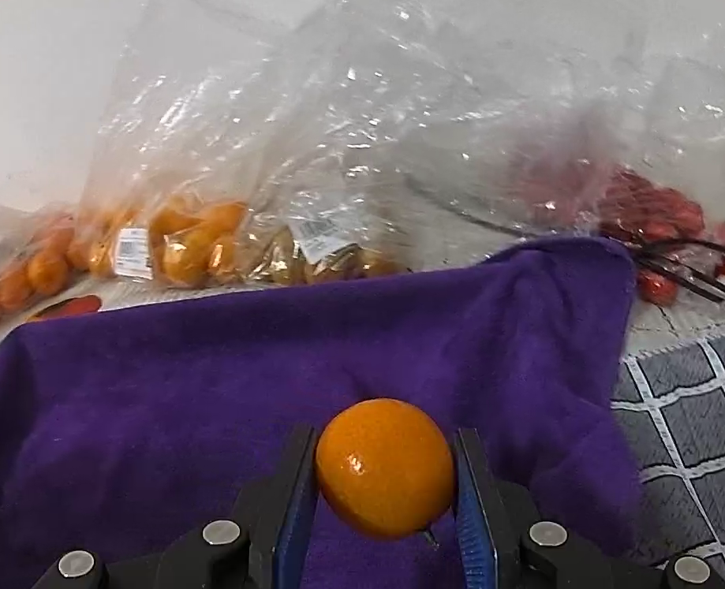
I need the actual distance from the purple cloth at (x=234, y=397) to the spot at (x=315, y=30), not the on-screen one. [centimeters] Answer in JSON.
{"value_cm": 23.7}
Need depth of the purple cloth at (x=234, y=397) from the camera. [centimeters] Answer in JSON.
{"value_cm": 23.8}
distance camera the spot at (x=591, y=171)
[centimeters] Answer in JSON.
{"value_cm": 23.6}
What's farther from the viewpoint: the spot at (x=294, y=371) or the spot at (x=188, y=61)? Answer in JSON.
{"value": "spot at (x=188, y=61)"}
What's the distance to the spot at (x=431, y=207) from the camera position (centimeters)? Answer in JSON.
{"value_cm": 27.6}
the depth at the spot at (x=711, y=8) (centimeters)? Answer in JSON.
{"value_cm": 27.2}
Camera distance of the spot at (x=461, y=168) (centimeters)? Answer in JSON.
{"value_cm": 24.8}
